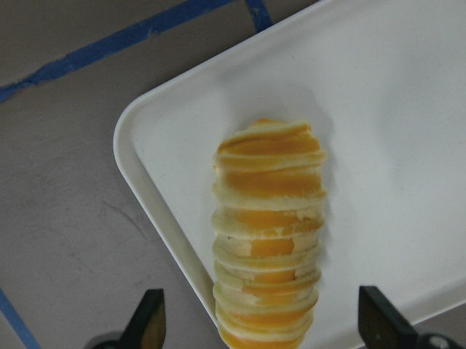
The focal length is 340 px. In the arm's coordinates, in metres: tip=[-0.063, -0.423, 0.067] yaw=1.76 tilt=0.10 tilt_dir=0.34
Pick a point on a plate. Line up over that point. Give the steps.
Plate: pixel (373, 70)
Going straight down, the gripper lands at: (255, 267)
Gap right in the image ≈ 0.073 m
Gap up in the image ≈ 0.107 m
Image right, in the arm's axes = (cos(yaw), sin(yaw)) = (cos(1.76), sin(1.76)) = (-0.188, 0.982)
Image up, in the arm's axes = (-sin(yaw), cos(yaw)) = (-0.982, -0.188)
Move = gap right * image right + gap up * image up = 0.073 * (-0.188, 0.982) + 0.107 * (-0.982, -0.188) = (-0.119, 0.052) m
Target = tip + move = (-0.063, -0.423) + (-0.119, 0.052) = (-0.182, -0.371) m
Length of the move = sqrt((-0.119)^2 + 0.052^2) = 0.130 m
Lined up to begin with (within 0.02 m)? 0.130 >= 0.02, so no
